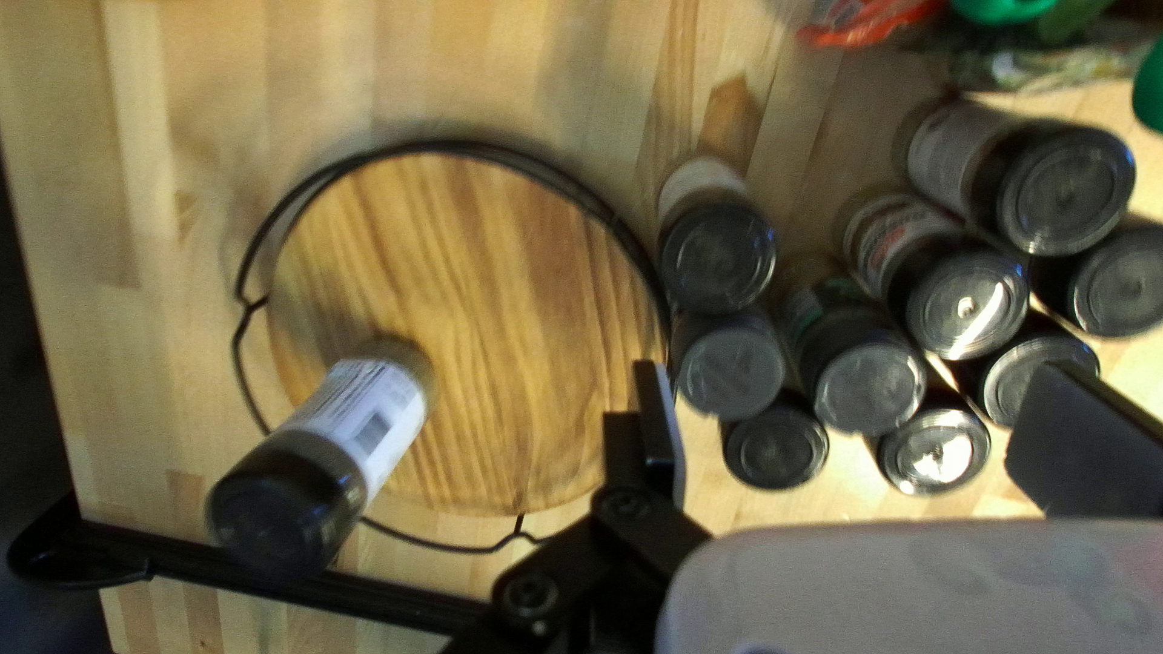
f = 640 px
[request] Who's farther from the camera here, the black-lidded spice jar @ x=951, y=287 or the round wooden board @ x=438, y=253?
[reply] The round wooden board is further away.
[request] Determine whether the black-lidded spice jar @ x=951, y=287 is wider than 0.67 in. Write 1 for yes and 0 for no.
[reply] 1
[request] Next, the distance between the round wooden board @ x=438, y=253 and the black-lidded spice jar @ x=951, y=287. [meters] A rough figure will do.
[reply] My estimate is 0.23 m.
